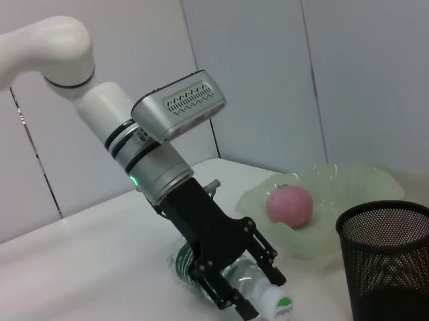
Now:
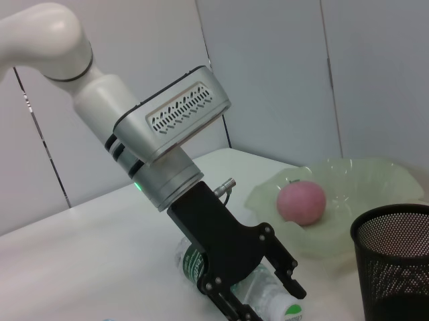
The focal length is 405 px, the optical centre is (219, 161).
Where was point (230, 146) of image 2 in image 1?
[219, 157]
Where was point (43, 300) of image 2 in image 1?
[39, 306]
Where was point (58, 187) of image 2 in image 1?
[50, 198]
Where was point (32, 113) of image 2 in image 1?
[25, 126]
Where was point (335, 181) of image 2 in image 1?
[321, 186]
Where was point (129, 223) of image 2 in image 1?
[122, 231]
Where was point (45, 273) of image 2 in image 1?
[39, 281]
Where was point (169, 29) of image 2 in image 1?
[159, 44]
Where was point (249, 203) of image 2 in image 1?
[239, 207]
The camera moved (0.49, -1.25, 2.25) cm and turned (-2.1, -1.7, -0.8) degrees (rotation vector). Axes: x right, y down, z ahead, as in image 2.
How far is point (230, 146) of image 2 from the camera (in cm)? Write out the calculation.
Same point in image 1: (219, 157)
Lens distortion: small
Corrected for the turn = (219, 157) rotated by (2.1, 1.7, 0.8) degrees = (231, 142)
Disparity in y = 142 − 146 = -4 px, too small to triangulate
Depth ≈ 104.2 cm
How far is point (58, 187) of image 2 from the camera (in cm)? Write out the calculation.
Same point in image 1: (50, 198)
Lens distortion: small
Corrected for the turn = (50, 198) rotated by (2.1, 1.7, 0.8) degrees = (64, 180)
Disparity in y = 180 − 187 = -7 px, too small to triangulate
Depth ≈ 85.7 cm
